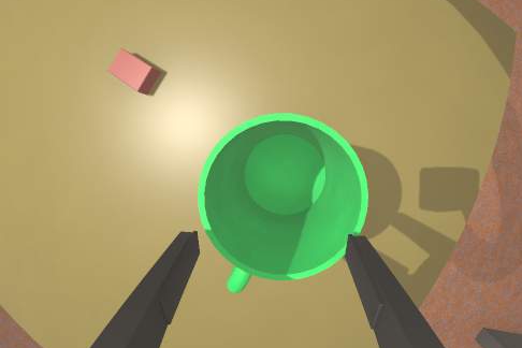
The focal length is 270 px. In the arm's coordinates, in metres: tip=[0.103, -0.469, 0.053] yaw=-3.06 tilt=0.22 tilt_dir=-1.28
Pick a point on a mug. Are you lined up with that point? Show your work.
Mug: pixel (281, 198)
Going straight down, the gripper lands at: (280, 195)
Gap right in the image ≈ 0.002 m
Gap up in the image ≈ -0.002 m
Image right, in the arm's axes = (cos(yaw), sin(yaw)) = (cos(-3.06), sin(-3.06)) = (-0.997, -0.082)
Image up, in the arm's axes = (-sin(yaw), cos(yaw)) = (0.082, -0.997)
Move = gap right · image right + gap up · image up = 0.002 · (-0.997, -0.082) + (-0.002) · (0.082, -0.997) = (-0.002, 0.002) m
New position = tip + move = (0.103, -0.469) + (-0.002, 0.002) = (0.101, -0.467) m
Distance to move = √((-0.002)² + 0.002²) = 0.003 m
Lined up (within 0.02 m)? 0.003 < 0.02, so yes
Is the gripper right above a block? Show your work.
Block: pixel (133, 72)
Going straight down, the gripper lands at: (280, 195)
Gap right in the image ≈ -0.130 m
Gap up in the image ≈ 0.104 m
Image right, in the arm's axes = (cos(yaw), sin(yaw)) = (cos(-3.06), sin(-3.06)) = (-0.997, -0.082)
Image up, in the arm's axes = (-sin(yaw), cos(yaw)) = (0.082, -0.997)
Move = gap right · image right + gap up · image up = -0.130 · (-0.997, -0.082) + 0.104 · (0.082, -0.997) = (0.138, -0.093) m
New position = tip + move = (0.103, -0.469) + (0.138, -0.093) = (0.241, -0.562) m
Distance to move = √(0.138² + (-0.093)²) = 0.166 m
Lined up (within 0.02 m)? 0.166 ≥ 0.02, so no
